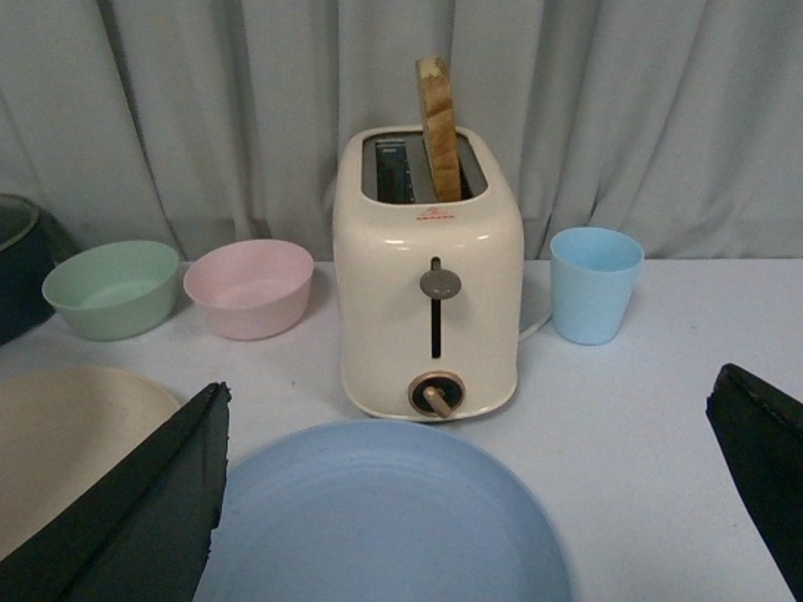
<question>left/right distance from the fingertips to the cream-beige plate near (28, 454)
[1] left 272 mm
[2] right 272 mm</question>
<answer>[1] left 272 mm</answer>
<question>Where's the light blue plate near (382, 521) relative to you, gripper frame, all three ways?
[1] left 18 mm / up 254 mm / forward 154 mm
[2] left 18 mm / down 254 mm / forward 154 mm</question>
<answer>[2] left 18 mm / down 254 mm / forward 154 mm</answer>
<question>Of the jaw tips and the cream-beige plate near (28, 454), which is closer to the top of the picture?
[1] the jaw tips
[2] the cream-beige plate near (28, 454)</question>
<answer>[1] the jaw tips</answer>
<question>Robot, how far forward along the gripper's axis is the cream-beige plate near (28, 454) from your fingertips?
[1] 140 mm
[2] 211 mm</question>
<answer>[2] 211 mm</answer>
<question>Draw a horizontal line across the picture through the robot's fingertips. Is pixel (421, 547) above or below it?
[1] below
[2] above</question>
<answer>[1] below</answer>
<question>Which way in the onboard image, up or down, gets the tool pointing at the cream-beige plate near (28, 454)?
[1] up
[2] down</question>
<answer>[2] down</answer>
